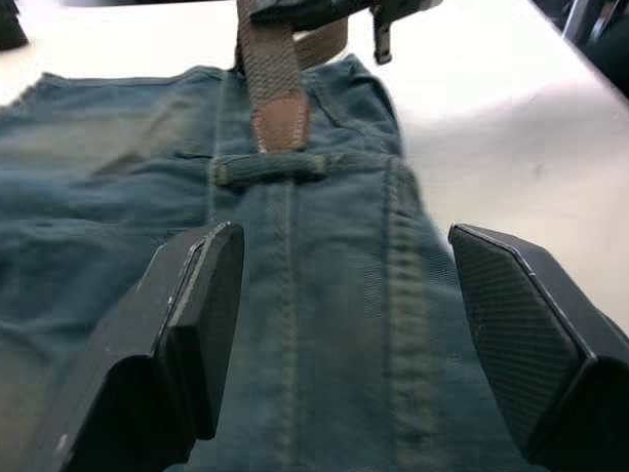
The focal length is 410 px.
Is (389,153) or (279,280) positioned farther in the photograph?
(389,153)

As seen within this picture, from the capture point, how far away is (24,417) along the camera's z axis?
0.513 feet

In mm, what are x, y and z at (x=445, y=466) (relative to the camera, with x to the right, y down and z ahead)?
(42, 74, 127)

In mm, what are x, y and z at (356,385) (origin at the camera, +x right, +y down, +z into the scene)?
(15, 55, 148)

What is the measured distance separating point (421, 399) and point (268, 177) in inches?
5.55

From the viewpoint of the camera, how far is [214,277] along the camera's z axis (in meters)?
0.07

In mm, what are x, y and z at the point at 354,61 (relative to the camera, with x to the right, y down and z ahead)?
(36, -158, 361)

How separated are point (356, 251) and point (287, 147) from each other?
86 millimetres

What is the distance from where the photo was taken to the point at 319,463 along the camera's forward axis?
0.427 ft

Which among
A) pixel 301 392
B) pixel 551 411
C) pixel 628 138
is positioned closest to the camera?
pixel 551 411

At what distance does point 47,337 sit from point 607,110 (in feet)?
1.34

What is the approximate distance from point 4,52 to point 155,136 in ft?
1.43

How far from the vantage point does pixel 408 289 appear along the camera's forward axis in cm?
17.7

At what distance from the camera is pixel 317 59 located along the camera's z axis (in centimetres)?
31.6

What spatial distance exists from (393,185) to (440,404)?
0.12 m

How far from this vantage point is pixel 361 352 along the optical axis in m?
0.16

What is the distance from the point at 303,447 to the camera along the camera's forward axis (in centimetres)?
13.3

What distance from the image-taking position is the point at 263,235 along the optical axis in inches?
7.87

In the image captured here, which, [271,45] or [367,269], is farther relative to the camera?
[271,45]

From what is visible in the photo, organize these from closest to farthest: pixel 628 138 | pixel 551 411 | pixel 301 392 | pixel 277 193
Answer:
pixel 551 411, pixel 301 392, pixel 277 193, pixel 628 138

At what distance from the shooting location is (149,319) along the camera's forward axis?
0.194 feet

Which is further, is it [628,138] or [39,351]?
[628,138]

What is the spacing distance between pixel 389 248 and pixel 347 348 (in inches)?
2.14
